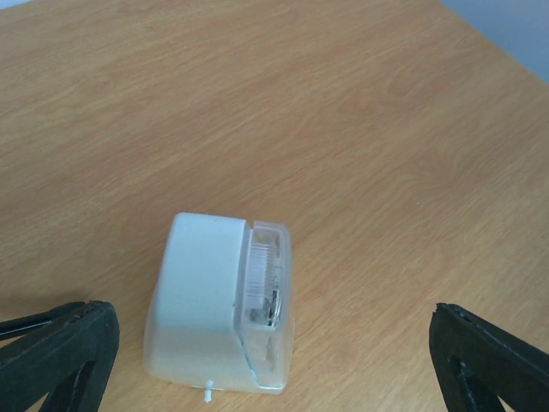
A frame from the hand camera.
Work out how far the spot at (x=475, y=374) is from the camera's viewpoint. (Unit: inches)
3

Work out how far the spot at (x=186, y=86) is from the camera's viewpoint. (Unit: inches)
15

Work out how far the spot at (x=533, y=39) is from the camera's viewpoint. (Unit: inches)
19

Work out how far the spot at (x=346, y=318) is from the camera's viewpoint. (Unit: inches)
12

Work out how far the spot at (x=77, y=140) is from the camera's viewpoint. (Unit: inches)
14

